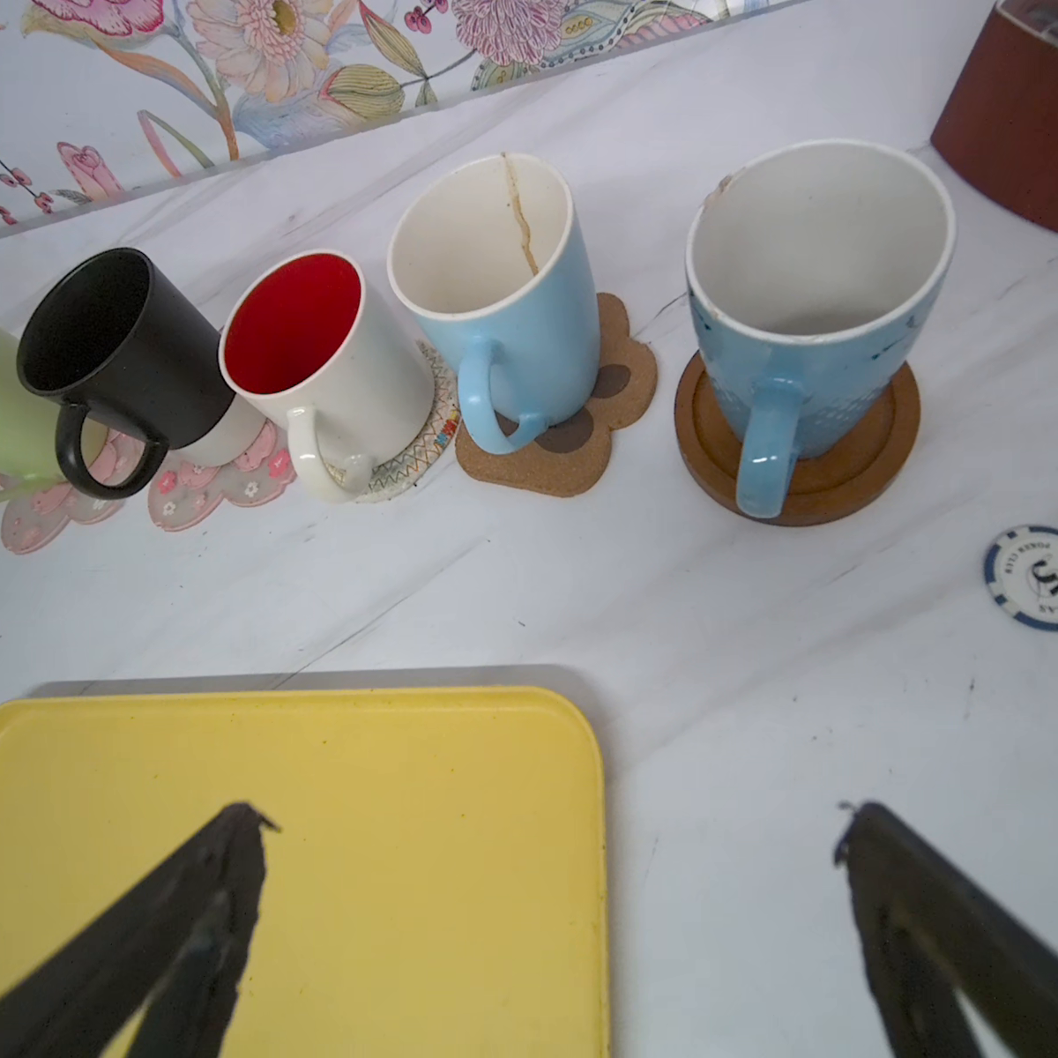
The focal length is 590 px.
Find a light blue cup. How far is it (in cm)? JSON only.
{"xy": [824, 236], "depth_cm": 23.2}
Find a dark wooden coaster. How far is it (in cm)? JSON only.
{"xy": [842, 482], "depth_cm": 26.5}
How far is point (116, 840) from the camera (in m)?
0.307
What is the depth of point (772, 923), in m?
0.220
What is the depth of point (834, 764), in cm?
23.3
